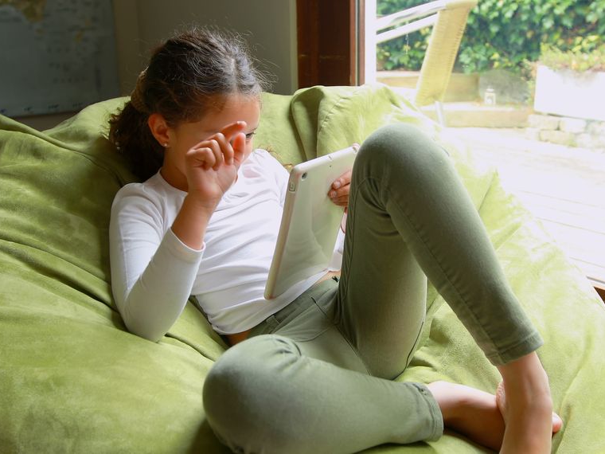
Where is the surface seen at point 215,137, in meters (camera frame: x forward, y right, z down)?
(1.05, -0.13, -0.14)

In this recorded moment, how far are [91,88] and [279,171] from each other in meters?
1.41

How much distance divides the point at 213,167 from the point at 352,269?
270mm

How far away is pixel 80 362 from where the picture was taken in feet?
3.14

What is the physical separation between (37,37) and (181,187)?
1.44m

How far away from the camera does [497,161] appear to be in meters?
1.93

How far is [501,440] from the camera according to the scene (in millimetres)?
1014

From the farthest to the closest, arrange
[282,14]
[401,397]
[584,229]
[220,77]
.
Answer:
[282,14] > [584,229] > [220,77] > [401,397]

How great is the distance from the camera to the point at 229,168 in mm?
1066

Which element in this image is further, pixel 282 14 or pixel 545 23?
pixel 282 14

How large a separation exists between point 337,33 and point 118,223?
3.63ft

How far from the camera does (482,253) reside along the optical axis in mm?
915

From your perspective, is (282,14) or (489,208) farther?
(282,14)

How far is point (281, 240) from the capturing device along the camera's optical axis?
1.07 m

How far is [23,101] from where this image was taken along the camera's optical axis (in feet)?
7.88

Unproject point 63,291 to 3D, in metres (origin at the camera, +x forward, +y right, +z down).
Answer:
(1.11, -0.39, 0.10)

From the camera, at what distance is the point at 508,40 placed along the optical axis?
174cm

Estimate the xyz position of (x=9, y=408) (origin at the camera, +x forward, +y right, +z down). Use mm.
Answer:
(885, -376, 232)

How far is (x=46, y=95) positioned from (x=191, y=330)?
5.25 feet

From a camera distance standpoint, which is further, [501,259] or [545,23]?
[545,23]

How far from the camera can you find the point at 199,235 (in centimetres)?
103

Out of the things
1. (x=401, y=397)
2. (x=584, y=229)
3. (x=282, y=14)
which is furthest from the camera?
(x=282, y=14)

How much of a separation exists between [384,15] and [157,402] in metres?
1.44
